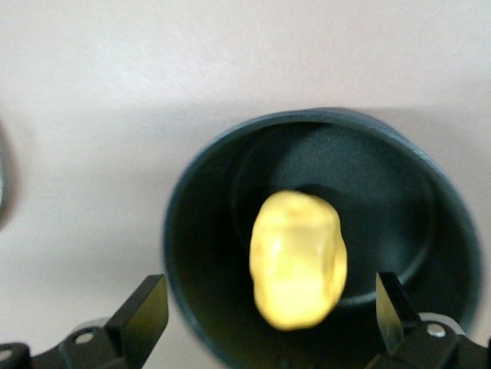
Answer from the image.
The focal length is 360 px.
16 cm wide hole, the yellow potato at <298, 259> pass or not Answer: yes
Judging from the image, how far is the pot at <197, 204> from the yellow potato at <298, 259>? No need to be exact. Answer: 7 cm
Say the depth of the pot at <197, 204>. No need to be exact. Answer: 22 cm
